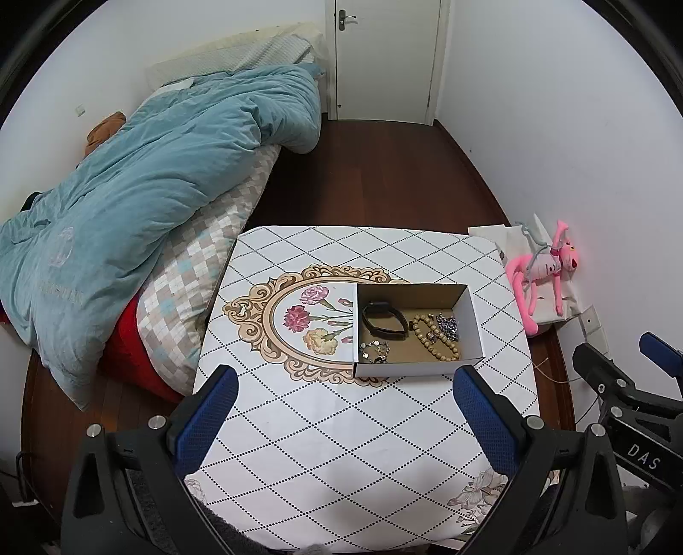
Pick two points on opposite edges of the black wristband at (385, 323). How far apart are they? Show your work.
True span ~ 5.7 cm
Edges: (385, 301), (385, 338)
Span in the image = 338 - 301 = 37 px
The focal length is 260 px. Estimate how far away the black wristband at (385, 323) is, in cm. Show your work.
Depth = focal length * true span / span in the image = 260 * 5.7 / 37 = 40.1 cm
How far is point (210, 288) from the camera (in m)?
0.46
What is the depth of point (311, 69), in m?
1.25
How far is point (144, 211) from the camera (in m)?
0.35
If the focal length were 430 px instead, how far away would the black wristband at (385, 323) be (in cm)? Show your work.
Depth = focal length * true span / span in the image = 430 * 5.7 / 37 = 66.2 cm
